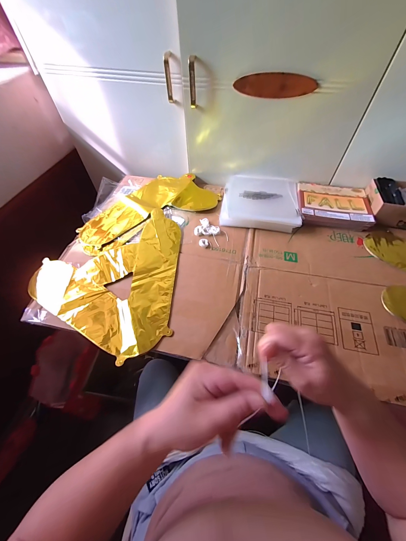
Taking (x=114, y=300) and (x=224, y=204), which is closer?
(x=114, y=300)

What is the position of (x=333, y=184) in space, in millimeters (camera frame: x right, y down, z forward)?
(423, -280, 711)

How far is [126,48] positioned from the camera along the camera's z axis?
3.606 feet

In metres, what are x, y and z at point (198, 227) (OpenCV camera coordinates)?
(-0.012, -0.124, 0.630)

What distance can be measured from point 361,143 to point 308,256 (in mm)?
373

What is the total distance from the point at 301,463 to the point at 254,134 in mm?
827

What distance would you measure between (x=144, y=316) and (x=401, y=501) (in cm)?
45.2

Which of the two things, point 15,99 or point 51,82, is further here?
point 15,99

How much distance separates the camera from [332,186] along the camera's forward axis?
27.79 inches

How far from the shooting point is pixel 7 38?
2.538ft

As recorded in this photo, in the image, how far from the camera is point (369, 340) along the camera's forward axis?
0.448 m

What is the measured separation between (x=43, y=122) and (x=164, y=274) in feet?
2.855

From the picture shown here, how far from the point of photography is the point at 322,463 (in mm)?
469

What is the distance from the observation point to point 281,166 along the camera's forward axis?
2.297 ft

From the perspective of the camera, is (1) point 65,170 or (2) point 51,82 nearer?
(2) point 51,82

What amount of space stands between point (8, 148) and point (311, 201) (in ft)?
3.457

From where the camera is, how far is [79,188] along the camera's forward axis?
1.127m

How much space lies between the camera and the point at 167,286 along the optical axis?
1.702 feet

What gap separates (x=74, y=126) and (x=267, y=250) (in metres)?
0.818

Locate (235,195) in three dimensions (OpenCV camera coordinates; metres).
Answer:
(0.102, -0.234, 0.685)

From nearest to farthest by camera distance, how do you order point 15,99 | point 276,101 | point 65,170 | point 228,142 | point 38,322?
point 38,322 < point 276,101 < point 228,142 < point 15,99 < point 65,170

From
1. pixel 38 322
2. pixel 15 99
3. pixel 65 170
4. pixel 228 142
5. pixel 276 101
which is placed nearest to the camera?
pixel 38 322

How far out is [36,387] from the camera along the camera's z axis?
0.759 metres
